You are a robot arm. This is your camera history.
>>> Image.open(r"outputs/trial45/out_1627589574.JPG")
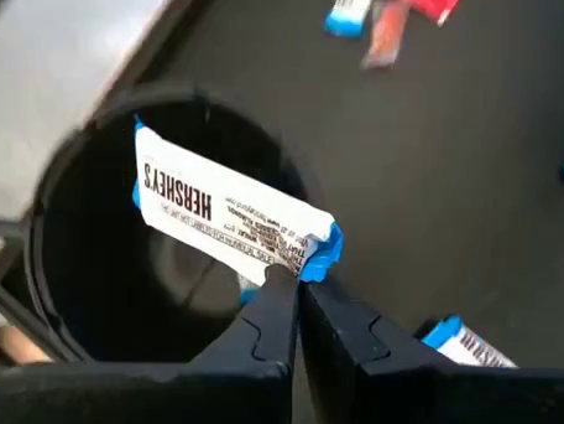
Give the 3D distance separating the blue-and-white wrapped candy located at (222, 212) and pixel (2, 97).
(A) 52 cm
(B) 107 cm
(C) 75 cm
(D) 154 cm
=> (D)
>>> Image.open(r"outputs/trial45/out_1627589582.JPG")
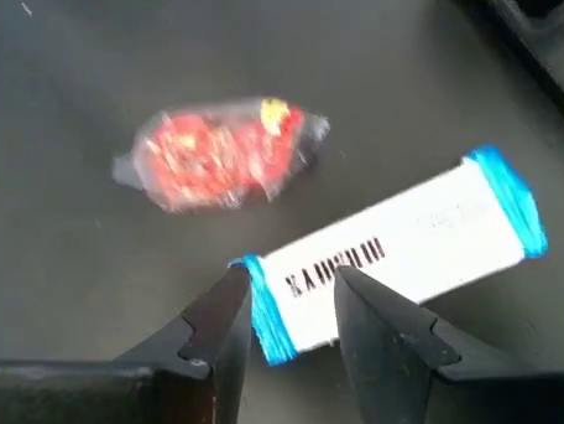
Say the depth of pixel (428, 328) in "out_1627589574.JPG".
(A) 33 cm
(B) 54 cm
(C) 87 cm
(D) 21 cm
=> (A)
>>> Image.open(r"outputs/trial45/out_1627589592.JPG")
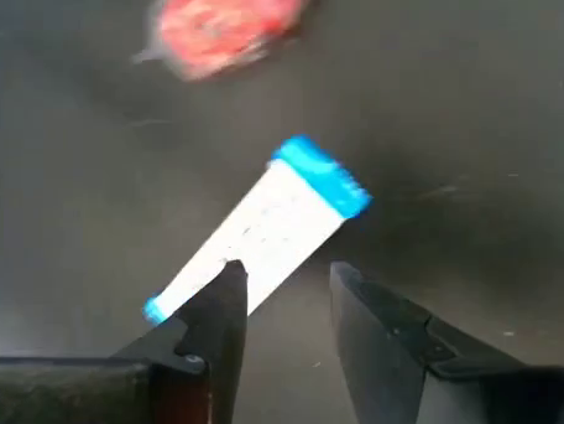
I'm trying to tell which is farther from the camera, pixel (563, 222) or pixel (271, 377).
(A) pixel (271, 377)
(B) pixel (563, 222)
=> (A)
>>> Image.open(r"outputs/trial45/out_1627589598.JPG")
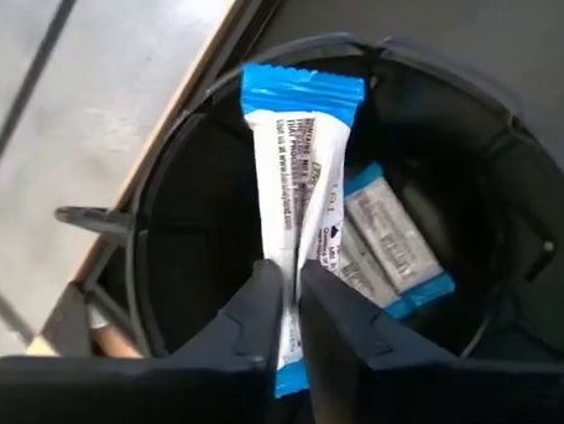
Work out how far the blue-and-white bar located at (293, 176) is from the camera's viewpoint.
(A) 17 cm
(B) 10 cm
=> (B)
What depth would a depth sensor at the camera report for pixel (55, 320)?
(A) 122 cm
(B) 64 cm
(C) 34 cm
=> (C)
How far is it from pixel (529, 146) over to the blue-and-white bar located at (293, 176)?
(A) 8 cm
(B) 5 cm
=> (A)
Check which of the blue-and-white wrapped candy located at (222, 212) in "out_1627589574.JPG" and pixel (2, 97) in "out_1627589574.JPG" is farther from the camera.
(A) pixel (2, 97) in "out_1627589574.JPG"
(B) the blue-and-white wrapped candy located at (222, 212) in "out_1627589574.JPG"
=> (A)
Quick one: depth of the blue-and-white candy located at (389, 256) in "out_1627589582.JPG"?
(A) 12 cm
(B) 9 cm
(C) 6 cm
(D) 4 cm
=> (A)
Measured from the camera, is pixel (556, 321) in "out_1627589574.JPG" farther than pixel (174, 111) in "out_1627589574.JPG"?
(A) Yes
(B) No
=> (A)
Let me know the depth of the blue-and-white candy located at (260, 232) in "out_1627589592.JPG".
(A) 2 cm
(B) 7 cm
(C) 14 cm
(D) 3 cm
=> (C)
